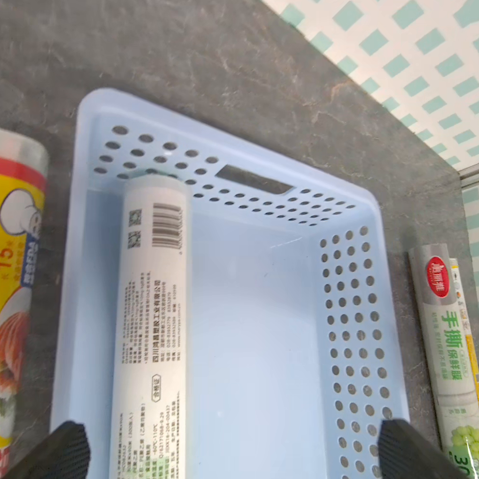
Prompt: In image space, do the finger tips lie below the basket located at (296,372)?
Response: yes

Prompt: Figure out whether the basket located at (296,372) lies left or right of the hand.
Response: right

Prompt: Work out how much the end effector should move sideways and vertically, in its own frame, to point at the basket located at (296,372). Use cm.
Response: right 6.5, down 13.7

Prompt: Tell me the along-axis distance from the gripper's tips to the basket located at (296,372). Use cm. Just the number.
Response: 16.3

